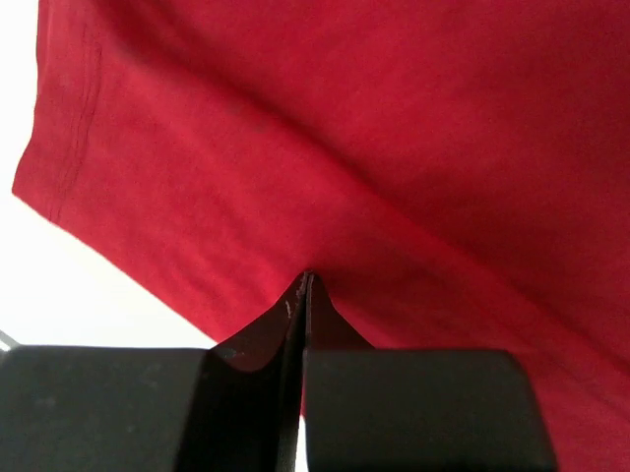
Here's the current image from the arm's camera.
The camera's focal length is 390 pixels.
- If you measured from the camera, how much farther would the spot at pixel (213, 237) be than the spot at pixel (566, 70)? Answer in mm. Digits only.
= 68
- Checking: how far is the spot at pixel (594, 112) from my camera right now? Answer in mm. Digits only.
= 92
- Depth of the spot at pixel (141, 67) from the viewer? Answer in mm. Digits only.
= 134
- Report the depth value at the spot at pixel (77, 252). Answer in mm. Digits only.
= 201
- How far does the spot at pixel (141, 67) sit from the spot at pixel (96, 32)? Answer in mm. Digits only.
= 21
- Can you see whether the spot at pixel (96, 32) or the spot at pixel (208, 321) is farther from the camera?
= spot at pixel (208, 321)
